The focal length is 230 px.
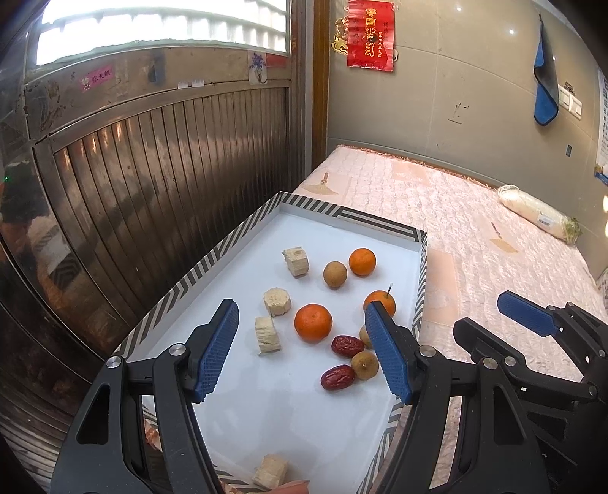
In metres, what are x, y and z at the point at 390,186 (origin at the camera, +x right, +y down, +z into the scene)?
(0.194, -0.132, 0.465)

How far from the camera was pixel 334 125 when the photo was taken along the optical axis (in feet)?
2.571

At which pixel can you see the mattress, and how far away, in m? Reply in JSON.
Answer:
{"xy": [474, 227], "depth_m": 0.363}

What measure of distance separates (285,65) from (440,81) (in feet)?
1.685

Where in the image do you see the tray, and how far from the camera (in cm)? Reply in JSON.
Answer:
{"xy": [344, 214], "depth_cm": 32.3}

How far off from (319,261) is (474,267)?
0.238 m

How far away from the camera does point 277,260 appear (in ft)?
0.936

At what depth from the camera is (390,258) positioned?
29.1 centimetres

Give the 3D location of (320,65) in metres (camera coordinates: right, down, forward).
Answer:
(0.065, -0.606, 0.604)

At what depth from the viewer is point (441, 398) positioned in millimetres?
50

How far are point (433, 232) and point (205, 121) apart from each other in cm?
42.9

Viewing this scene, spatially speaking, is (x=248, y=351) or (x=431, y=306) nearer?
(x=248, y=351)

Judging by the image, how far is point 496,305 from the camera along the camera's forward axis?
0.736 ft

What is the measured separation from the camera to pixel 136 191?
258mm

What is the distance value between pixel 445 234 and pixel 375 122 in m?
0.573

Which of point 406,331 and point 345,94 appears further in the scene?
point 345,94

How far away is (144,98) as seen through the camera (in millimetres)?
207

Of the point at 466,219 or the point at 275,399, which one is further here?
the point at 466,219

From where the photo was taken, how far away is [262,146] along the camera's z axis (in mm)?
543
